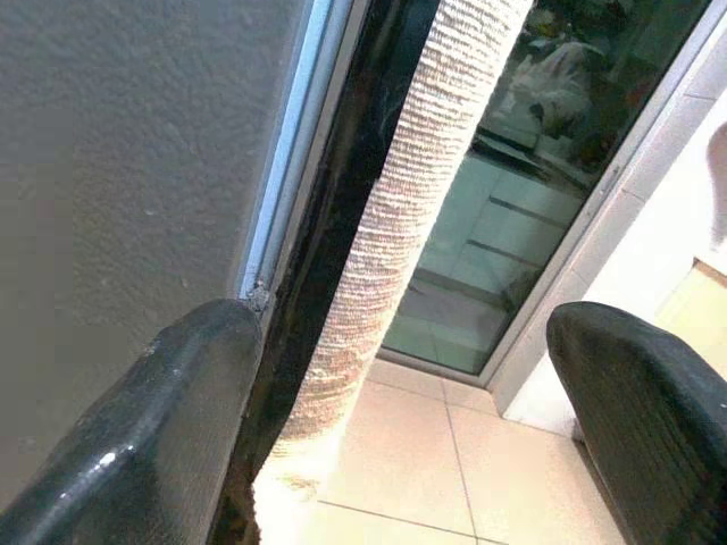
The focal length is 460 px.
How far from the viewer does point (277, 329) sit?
0.108m

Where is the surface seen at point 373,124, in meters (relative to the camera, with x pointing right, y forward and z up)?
(0.001, 0.088, 0.029)

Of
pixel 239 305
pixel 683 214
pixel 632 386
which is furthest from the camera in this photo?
pixel 683 214

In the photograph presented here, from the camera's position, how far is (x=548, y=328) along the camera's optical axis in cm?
10.2

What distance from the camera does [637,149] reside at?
1033 millimetres

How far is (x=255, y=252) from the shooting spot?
4.03 inches

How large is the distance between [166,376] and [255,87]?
61mm

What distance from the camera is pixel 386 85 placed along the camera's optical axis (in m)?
0.085

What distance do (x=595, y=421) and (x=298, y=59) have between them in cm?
8.6

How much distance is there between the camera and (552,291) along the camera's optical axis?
47.64 inches

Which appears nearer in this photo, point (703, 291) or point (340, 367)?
point (340, 367)

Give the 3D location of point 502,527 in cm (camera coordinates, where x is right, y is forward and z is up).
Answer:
(30.0, 103.6, -56.7)

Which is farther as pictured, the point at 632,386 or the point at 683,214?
the point at 683,214

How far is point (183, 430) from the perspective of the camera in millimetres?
64

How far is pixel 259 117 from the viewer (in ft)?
0.327

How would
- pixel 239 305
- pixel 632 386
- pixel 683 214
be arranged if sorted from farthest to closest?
pixel 683 214 → pixel 239 305 → pixel 632 386

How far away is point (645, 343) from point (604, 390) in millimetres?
12

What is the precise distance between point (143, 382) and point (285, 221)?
4.5 centimetres

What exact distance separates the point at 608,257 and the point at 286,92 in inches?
44.92

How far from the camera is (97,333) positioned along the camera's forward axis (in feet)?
0.405

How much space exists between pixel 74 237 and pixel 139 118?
0.038 metres

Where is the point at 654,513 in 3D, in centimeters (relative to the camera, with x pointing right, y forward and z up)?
(4.0, 6.5, -3.4)
